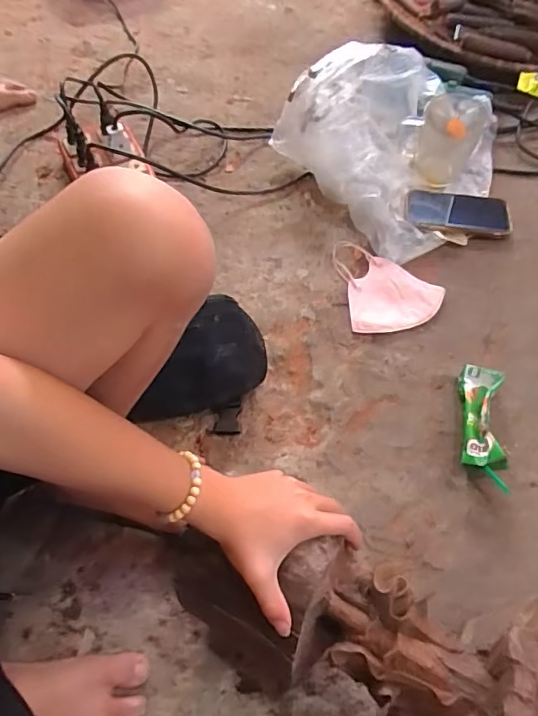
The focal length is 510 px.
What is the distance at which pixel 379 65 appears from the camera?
0.683 m

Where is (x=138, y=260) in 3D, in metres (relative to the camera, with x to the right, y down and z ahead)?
(-0.068, -0.051, 0.265)

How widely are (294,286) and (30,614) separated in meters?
0.471

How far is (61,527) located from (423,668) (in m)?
0.357

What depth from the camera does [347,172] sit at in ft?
2.231

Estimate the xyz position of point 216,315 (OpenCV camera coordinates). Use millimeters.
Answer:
(-60, -48, 572)

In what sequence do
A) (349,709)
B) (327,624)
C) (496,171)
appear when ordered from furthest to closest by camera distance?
(496,171) > (349,709) > (327,624)

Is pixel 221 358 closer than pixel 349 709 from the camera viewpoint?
No

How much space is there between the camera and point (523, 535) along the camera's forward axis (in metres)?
0.512

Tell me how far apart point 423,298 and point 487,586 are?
335mm

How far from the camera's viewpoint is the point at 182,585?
417mm

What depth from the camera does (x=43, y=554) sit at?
50.2cm

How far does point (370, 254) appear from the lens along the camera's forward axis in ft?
2.251

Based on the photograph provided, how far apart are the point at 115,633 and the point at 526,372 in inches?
20.47

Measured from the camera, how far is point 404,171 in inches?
28.37

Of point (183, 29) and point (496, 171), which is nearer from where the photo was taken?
point (496, 171)

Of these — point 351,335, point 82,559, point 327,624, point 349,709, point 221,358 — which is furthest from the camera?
point 351,335

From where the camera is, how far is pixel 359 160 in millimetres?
678

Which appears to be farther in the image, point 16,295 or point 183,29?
point 183,29

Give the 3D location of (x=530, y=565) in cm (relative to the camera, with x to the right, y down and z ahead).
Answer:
(25.6, 20.4, 49.6)

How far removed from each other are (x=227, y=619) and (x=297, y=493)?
0.116m

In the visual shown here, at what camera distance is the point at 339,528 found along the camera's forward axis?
0.383 metres

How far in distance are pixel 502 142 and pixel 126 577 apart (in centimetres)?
79.9
